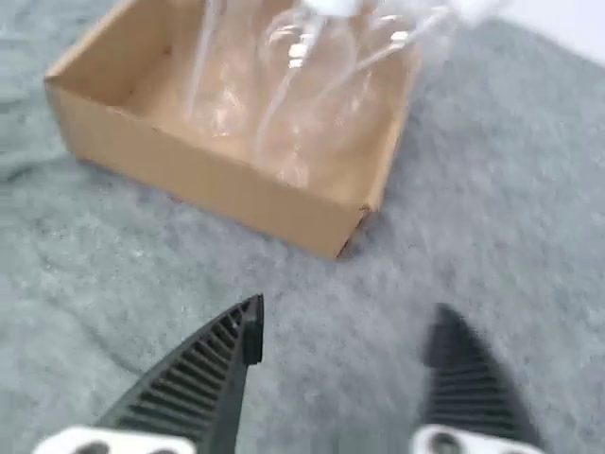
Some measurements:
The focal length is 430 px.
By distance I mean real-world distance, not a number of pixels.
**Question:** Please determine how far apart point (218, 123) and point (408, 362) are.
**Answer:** approx. 17.1 centimeters

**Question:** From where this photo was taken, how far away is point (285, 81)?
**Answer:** approx. 28.5 centimeters

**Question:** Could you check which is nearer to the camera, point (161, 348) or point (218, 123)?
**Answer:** point (161, 348)

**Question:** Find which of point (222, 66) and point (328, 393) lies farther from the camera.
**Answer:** point (222, 66)

